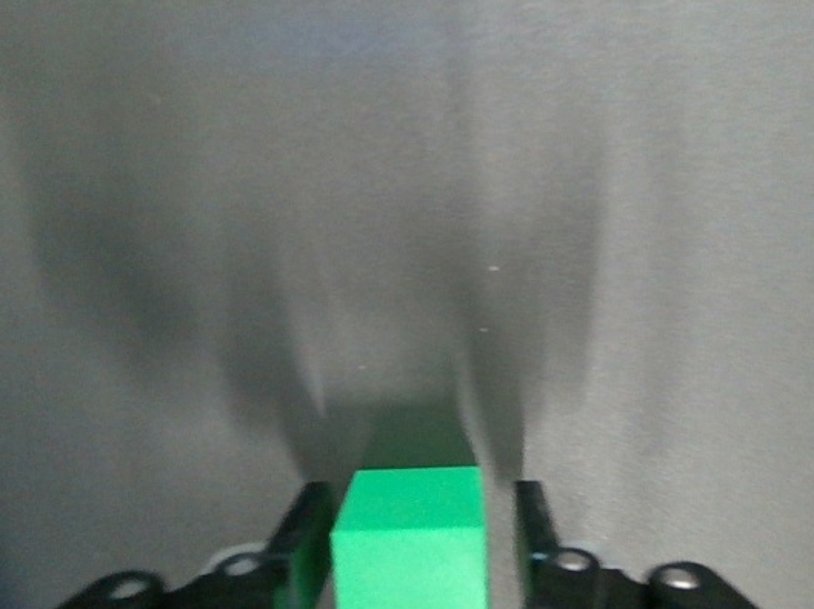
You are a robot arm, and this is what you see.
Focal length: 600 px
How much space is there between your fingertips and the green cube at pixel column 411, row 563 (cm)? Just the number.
3
